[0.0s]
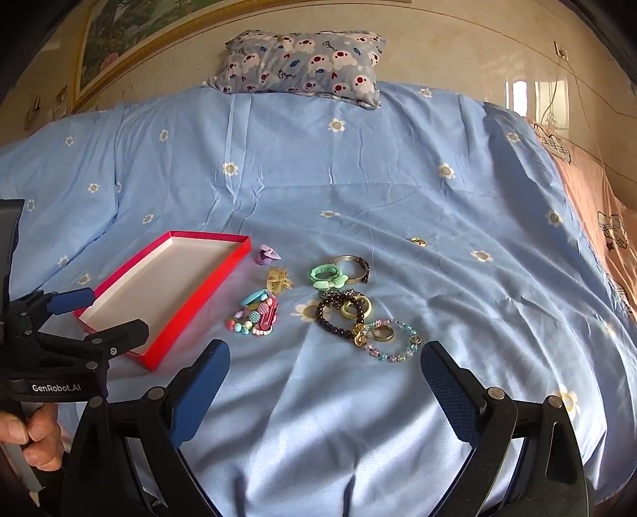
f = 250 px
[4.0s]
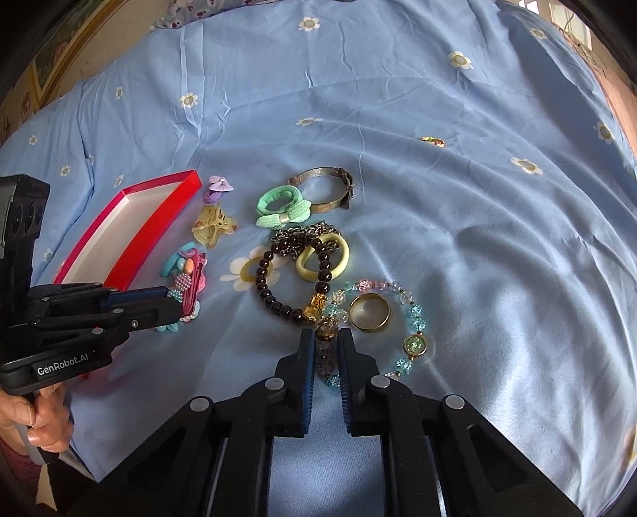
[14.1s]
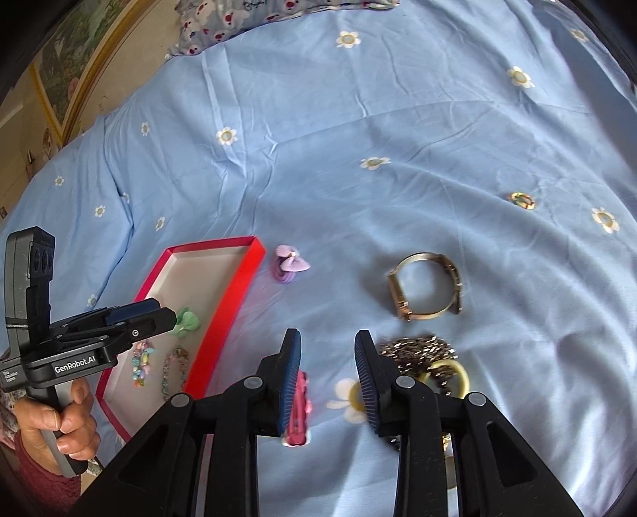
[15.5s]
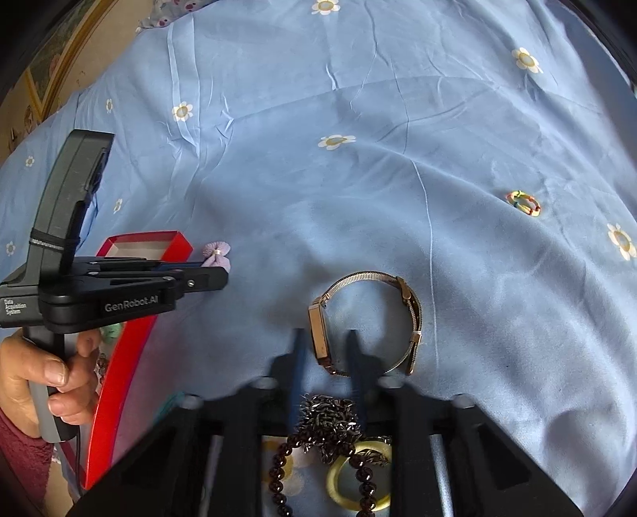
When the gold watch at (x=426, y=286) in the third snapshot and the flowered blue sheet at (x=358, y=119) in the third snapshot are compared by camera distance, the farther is the flowered blue sheet.
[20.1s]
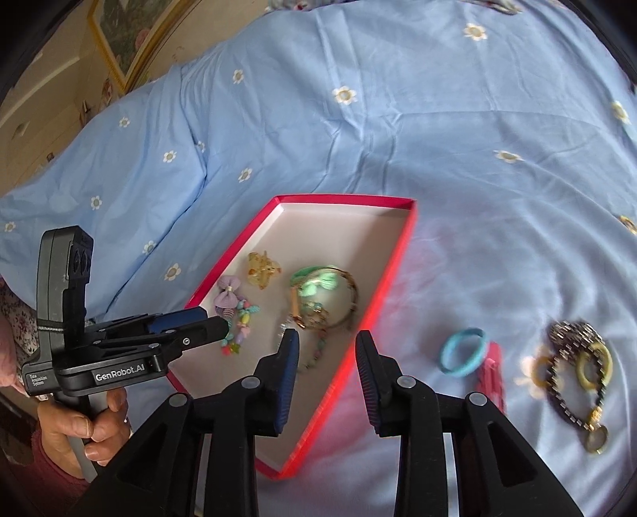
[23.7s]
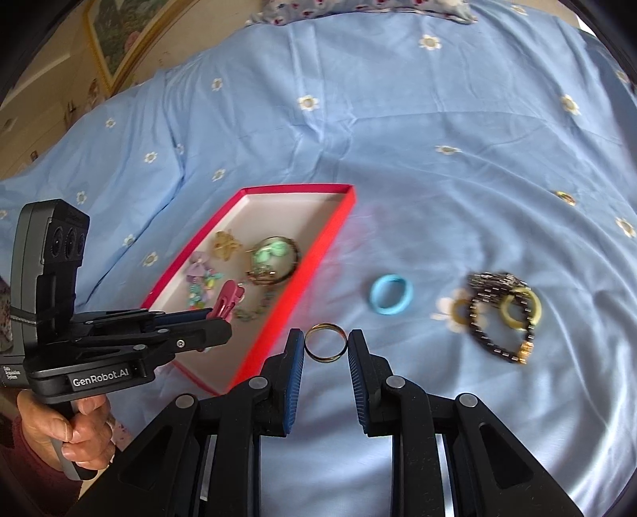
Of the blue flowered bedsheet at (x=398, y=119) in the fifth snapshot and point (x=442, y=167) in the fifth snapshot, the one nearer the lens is point (x=442, y=167) in the fifth snapshot.
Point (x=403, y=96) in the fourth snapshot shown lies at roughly 24.8 cm from the camera.
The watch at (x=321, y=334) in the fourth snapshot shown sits 11.8 cm from the camera.
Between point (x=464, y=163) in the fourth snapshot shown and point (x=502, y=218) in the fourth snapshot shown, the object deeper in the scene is point (x=464, y=163) in the fourth snapshot shown.
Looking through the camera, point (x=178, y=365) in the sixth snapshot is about 19.7 cm away.
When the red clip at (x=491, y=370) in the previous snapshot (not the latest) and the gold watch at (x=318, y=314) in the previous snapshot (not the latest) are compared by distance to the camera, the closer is the red clip.
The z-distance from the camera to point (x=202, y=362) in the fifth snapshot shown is 23.9 cm.
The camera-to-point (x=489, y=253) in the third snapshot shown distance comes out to 17.0 cm.
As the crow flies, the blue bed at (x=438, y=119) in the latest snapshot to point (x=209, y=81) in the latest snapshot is 66.0 cm.
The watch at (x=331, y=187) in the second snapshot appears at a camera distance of 22.2 cm.
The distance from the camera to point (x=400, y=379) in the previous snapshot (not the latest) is 7.7 cm.
